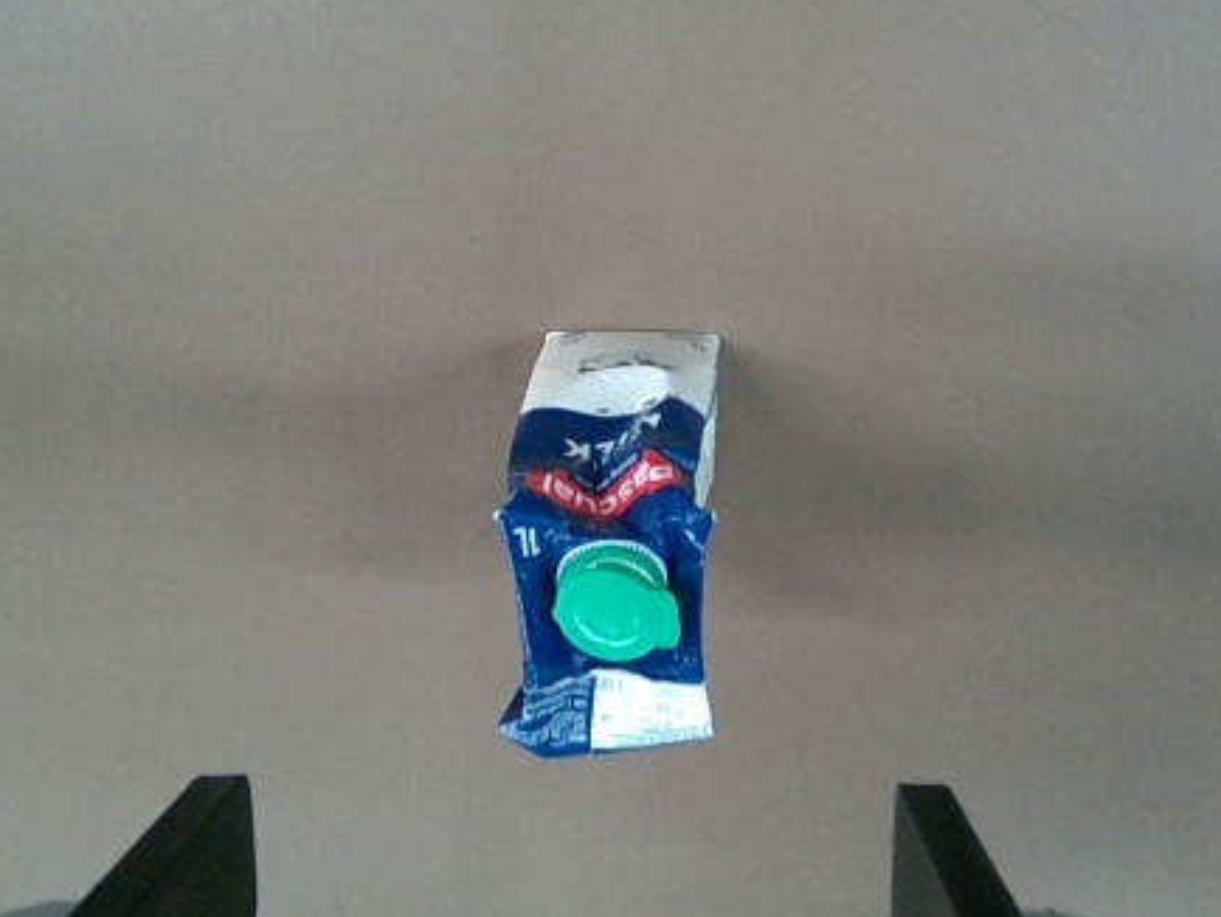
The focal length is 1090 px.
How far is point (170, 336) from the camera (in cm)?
47.7
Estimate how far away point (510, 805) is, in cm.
55.6
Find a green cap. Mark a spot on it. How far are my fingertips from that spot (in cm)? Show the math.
Where the fingertips would meet: at (585, 811), depth ≈ 16.4 cm
Green cap: at (614, 608), depth ≈ 29.4 cm
Ahead = object depth − fingertip depth = 29.4 − 16.4 = 13.0 cm
Right of the fingertips ≈ -0.1 cm
Down from the fingertips ≈ -0.7 cm
Total distance = √(ahead² + right² + down²) = √(13.0² + (-0.1)² + (-0.7)²) = 13.0 cm
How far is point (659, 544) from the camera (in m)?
0.300
